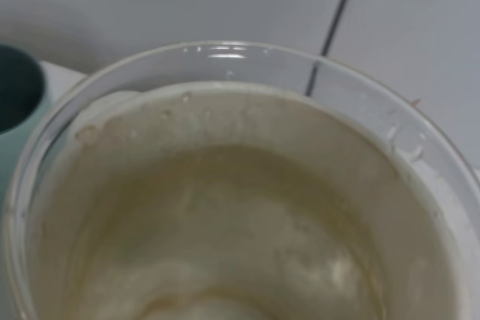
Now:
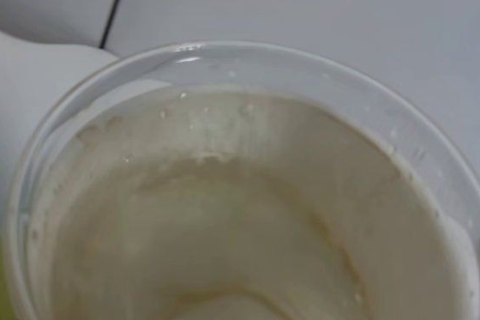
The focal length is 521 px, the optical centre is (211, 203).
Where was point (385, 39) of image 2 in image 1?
out of view
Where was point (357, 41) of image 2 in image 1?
out of view
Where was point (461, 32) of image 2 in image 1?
out of view
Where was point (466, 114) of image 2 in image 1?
out of view
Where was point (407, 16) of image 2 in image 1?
out of view
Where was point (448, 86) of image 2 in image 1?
out of view
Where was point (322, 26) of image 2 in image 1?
out of view
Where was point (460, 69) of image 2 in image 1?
out of view
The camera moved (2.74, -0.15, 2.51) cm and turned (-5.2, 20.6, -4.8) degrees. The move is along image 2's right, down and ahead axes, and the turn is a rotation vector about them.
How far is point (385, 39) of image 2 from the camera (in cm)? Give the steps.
Match in image 1: out of view, so can't triangulate
Depth ≈ 40.0 cm
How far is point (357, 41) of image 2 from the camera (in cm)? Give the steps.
Match in image 1: out of view, so can't triangulate
Depth ≈ 40.5 cm
